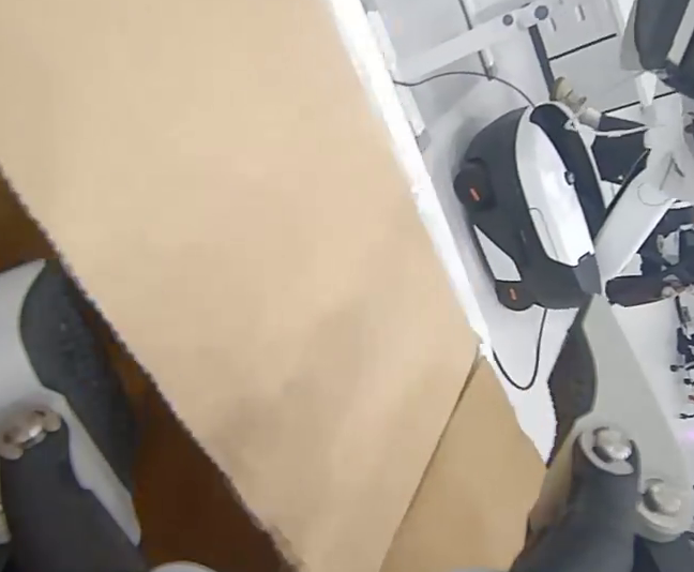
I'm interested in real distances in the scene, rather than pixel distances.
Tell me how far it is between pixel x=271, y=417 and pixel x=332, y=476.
1.1 inches
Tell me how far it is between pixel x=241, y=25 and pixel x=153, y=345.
3.3 inches
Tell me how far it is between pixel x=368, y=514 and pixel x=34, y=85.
5.1 inches
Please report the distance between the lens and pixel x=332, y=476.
5.3 inches
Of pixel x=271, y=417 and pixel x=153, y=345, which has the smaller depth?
pixel x=153, y=345
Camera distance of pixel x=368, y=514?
5.6 inches
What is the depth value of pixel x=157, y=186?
4.1 inches
